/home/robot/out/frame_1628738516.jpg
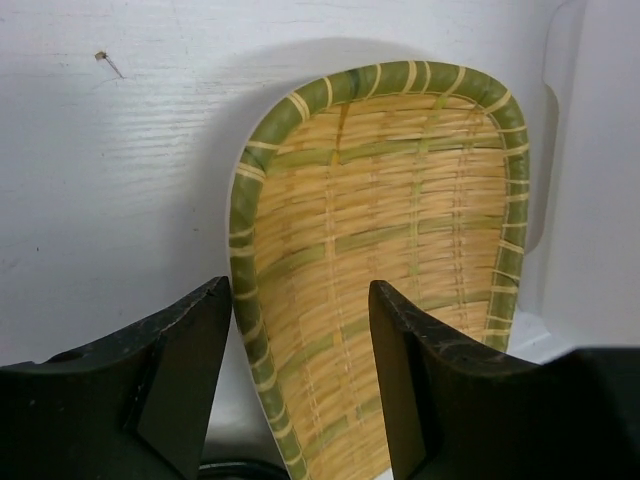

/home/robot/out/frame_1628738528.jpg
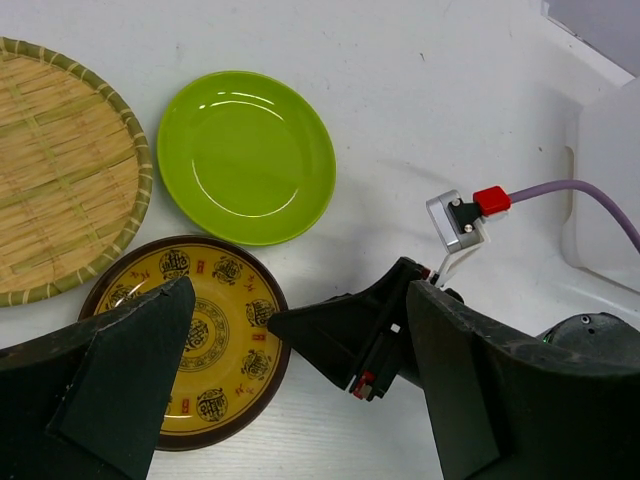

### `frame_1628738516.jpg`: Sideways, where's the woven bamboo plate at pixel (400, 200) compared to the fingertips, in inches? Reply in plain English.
To be in line with the woven bamboo plate at pixel (400, 200), the fingertips should slide 1.9 inches right.

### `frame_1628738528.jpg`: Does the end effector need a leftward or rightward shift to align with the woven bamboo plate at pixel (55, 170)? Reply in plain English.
To center on the woven bamboo plate at pixel (55, 170), the arm must translate left.

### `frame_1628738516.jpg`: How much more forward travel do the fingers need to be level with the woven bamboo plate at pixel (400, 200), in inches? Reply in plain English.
Along the gripper's pointing direction, the woven bamboo plate at pixel (400, 200) lies ahead of the fingertips by 2.3 inches.

